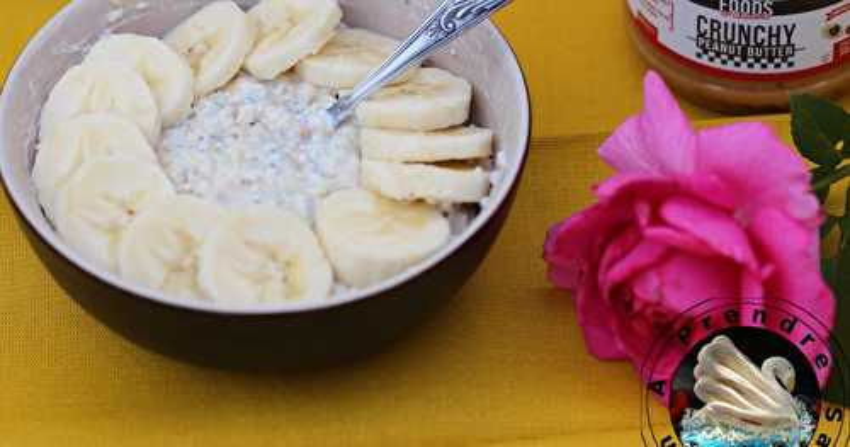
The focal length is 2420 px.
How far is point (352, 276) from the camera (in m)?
0.638
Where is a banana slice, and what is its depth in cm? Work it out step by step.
Location: (376, 235)
Opposite edges: (318, 233), (449, 235)
Apparent size = sqrt((449 - 318)^2 + (235 - 233)^2) = 131 px
Physical size: about 3.5 cm
Distance from the camera = focal length * physical size / apparent size = 2420 * 3.5 / 131 = 64.7 cm
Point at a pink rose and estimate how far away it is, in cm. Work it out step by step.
Location: (685, 226)
Opposite edges: (553, 281), (808, 179)
Apparent size = sqrt((808 - 553)^2 + (281 - 179)^2) = 275 px
Physical size: about 7.0 cm
Distance from the camera = focal length * physical size / apparent size = 2420 * 7.0 / 275 = 61.6 cm
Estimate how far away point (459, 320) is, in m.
0.674
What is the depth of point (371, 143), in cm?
66.5
